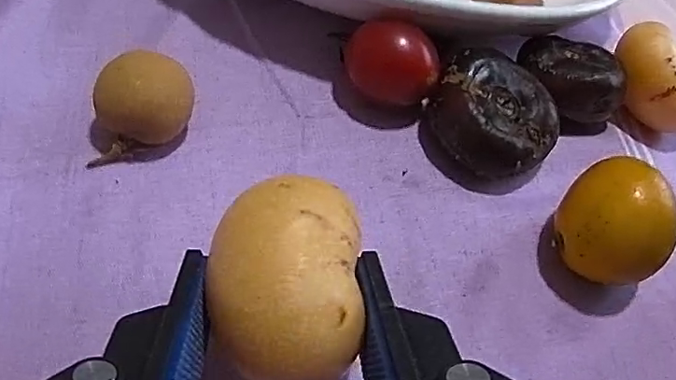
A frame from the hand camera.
### If this photo were rotated a quarter turn clockwise, would the red tomato at (391, 61) end up above or below the small yellow fruit at (619, 212)?
above

### Compared with the small yellow fruit at (619, 212), does the red tomato at (391, 61) have more room between it and the photo's bottom edge?
yes

### In the camera's view, should the gripper head right or left to get from the red tomato at (391, 61) to the small yellow fruit at (619, 212)?
right

### Picture a shutter sliding down over the image from the top. Which gets covered first: the red tomato at (391, 61) or the small yellow fruit at (619, 212)?
the red tomato

